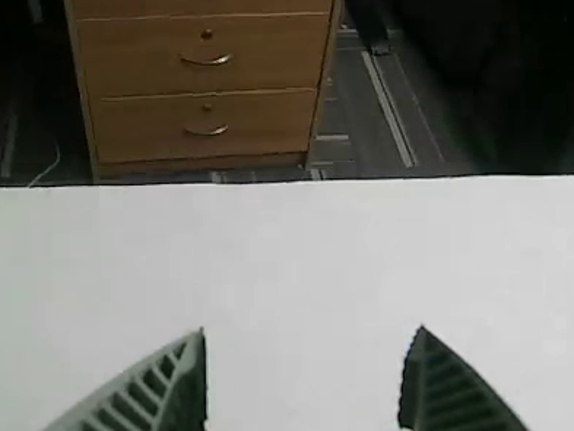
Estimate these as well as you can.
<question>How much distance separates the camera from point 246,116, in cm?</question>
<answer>Roughly 147 cm from the viewpoint.</answer>
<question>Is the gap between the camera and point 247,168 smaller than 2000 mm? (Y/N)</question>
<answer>Y</answer>
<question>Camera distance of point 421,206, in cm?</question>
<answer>Approximately 57 cm.</answer>
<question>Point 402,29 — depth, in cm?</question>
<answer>Estimated at 209 cm.</answer>
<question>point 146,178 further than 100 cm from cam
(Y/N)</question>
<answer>Y</answer>
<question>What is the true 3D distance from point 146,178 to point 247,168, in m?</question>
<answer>The distance is about 0.24 m.</answer>
